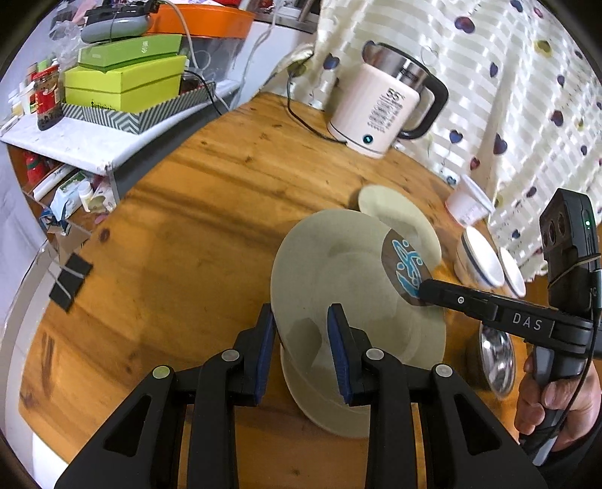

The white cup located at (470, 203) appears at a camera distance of 38.9 cm.
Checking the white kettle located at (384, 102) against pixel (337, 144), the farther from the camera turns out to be pixel (337, 144).
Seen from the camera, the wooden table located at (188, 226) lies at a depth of 19.9 cm.
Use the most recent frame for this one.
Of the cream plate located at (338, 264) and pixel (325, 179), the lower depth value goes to the cream plate located at (338, 264).
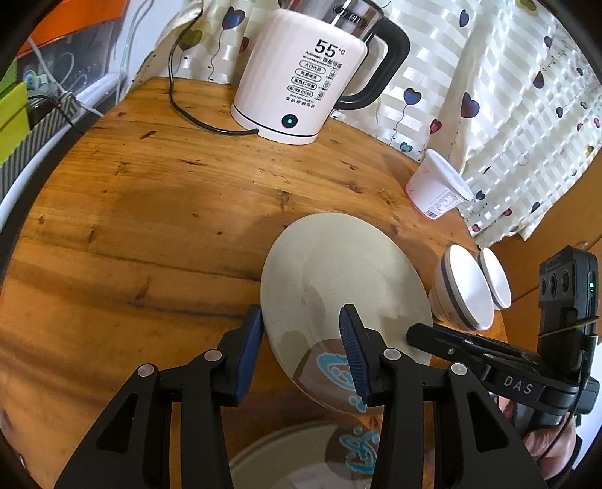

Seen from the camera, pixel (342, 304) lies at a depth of 15.2 cm.
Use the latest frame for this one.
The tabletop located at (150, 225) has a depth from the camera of 15.8 cm.
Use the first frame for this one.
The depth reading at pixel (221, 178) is 25.0 cm.
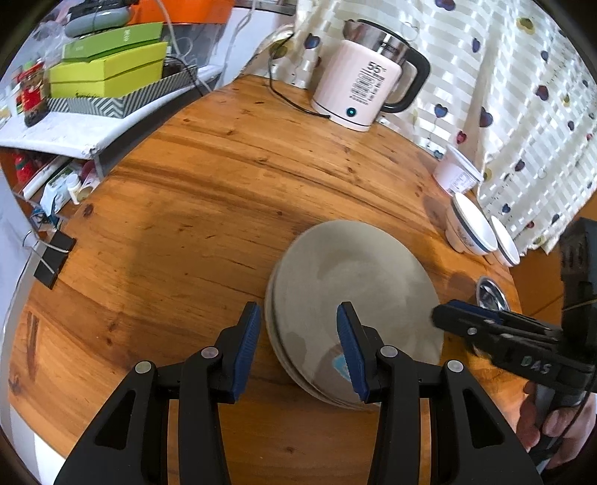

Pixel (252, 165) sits 24.3 cm from the camera.
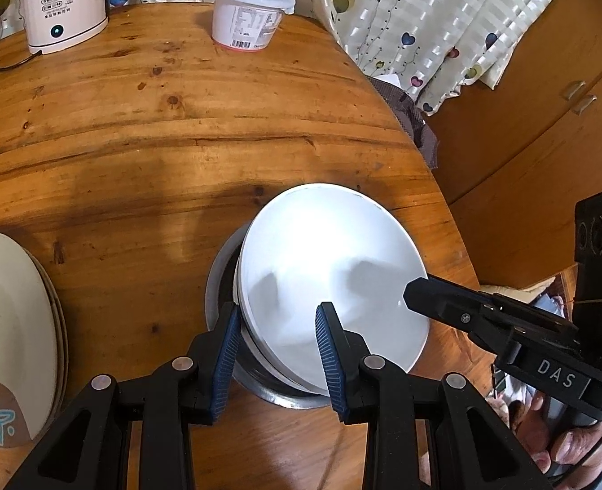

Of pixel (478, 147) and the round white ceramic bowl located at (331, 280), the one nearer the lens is the round white ceramic bowl located at (331, 280).
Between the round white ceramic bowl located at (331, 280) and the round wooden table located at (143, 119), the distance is 22.4 cm.
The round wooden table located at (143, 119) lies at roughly 21.3 cm from the camera.
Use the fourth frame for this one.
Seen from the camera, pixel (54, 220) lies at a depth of 14.9 cm.
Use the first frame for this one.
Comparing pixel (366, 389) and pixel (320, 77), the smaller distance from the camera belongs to pixel (366, 389).
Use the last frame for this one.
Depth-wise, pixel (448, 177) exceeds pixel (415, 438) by 86.5 cm.
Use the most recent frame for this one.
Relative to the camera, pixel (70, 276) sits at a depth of 14.3 cm.
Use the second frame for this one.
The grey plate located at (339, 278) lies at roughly 15.9 cm from the camera.
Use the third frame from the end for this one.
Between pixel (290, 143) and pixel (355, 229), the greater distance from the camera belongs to pixel (290, 143).
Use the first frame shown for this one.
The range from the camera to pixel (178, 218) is 19.9 cm.
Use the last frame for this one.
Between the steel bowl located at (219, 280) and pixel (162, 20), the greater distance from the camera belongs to pixel (162, 20).
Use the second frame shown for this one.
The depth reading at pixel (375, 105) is 41.3 cm.
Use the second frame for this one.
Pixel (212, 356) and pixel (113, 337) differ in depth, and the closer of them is pixel (212, 356).
